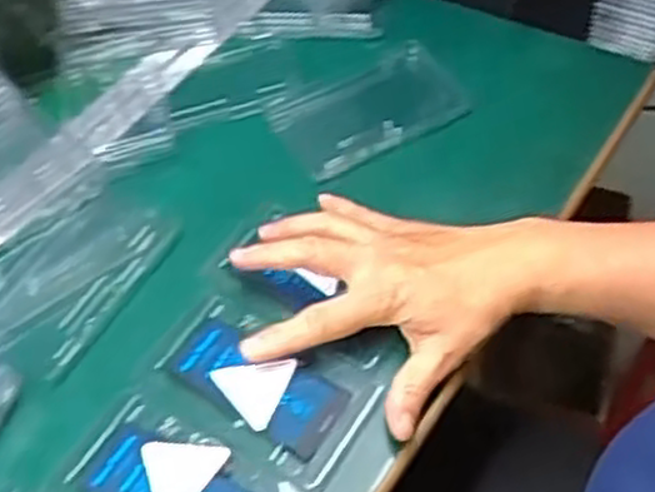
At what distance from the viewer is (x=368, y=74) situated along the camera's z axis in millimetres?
666

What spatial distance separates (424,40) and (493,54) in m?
0.054

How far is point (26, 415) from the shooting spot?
1.674ft

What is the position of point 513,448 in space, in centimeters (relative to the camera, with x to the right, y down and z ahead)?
(13.8, 15.0, 67.6)

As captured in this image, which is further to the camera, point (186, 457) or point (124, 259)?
point (124, 259)

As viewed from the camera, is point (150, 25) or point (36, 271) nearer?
point (36, 271)

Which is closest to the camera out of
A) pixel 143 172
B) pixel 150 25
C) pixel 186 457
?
pixel 186 457

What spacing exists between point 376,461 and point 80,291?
0.692ft

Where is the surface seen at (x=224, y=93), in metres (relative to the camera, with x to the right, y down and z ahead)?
(-0.075, -0.112, 0.655)

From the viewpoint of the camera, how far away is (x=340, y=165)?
0.610 metres

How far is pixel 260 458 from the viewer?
0.488 m

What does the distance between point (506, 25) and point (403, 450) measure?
14.32 inches

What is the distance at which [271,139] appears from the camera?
0.642m

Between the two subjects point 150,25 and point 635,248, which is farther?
point 150,25

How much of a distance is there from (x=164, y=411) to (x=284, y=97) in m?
0.255

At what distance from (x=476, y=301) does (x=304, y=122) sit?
0.703 ft

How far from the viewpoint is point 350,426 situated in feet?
1.632

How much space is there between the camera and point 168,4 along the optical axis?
68.3cm

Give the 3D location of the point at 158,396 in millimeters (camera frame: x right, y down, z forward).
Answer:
(-95, 84, 512)

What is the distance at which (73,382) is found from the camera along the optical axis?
0.523 meters

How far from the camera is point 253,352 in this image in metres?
0.506

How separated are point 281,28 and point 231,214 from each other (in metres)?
0.183

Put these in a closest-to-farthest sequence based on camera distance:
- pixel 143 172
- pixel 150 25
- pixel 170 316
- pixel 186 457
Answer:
pixel 186 457
pixel 170 316
pixel 143 172
pixel 150 25
